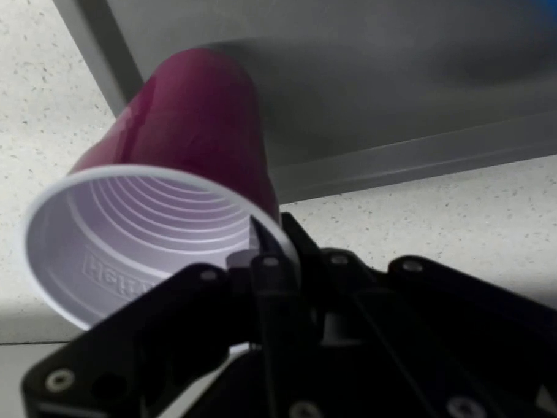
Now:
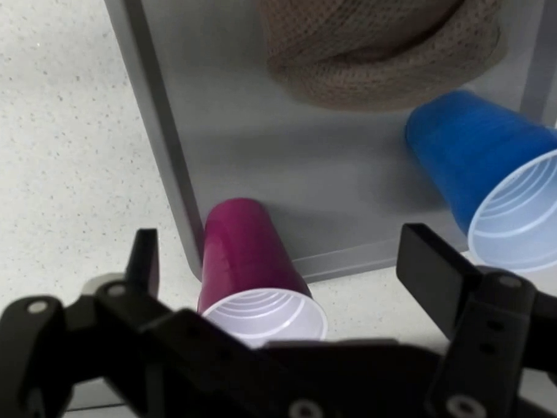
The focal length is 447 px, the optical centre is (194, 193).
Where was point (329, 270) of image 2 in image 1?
[352, 177]
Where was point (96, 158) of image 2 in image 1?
out of view
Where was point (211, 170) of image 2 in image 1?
[150, 11]
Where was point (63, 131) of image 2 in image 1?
out of view
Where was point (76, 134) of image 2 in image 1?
out of view
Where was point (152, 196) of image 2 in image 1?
[75, 61]
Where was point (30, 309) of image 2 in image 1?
on the gripper
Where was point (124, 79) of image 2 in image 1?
out of view
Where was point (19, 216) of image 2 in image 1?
out of view
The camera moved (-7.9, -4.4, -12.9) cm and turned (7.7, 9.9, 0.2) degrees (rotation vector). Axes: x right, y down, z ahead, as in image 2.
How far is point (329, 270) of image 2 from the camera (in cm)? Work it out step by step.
In image 1: (352, 177)
Lens distortion: small
Corrected for the turn = (352, 177) rotated by (-7.7, -9.9, -0.2) degrees = (270, 236)
Parallax in x = 270 - 329 = -59 px
Pixels from centre = 270 - 194 = 76 px
Depth = (focal length * move right - pixels from centre * move ahead) / parallax = (447 * (-7.9) - 76 * (-12.9)) / (-59) = (-3531.3 - (-980.4)) / (-59) = -2550.9 / (-59) = 43.2 cm
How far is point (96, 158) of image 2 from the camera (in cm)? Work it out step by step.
In image 1: out of view, so can't triangulate
Depth ~ 35.5 cm
